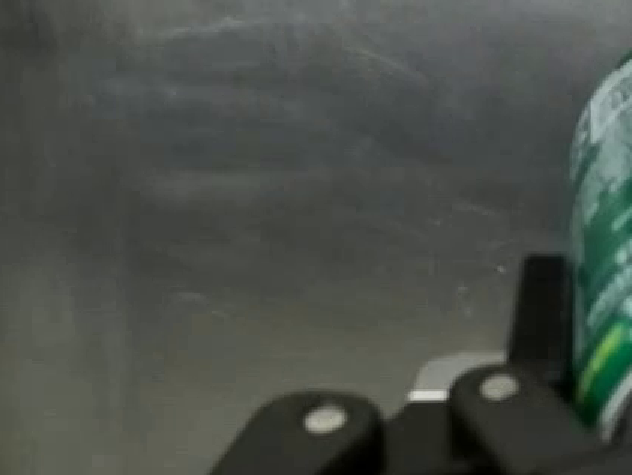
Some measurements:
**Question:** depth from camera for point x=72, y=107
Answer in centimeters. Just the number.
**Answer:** 38.4

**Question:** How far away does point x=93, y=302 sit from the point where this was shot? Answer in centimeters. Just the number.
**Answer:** 40.7

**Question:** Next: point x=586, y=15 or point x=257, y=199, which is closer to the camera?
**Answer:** point x=586, y=15

